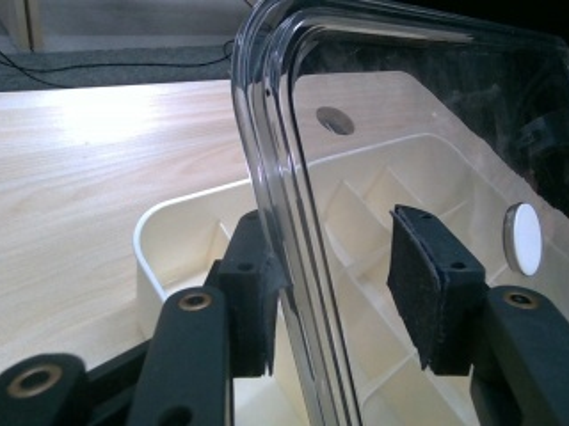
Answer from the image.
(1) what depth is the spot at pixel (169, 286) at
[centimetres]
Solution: ~24.8 cm.
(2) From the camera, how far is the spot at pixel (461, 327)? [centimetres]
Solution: ~7.3 cm.
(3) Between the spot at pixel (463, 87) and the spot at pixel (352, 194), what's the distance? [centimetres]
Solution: ~10.7 cm.
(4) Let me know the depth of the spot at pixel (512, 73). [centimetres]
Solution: ~24.8 cm.
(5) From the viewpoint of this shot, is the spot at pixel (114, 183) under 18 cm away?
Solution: No.
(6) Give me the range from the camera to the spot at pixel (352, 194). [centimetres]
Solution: ~17.0 cm.
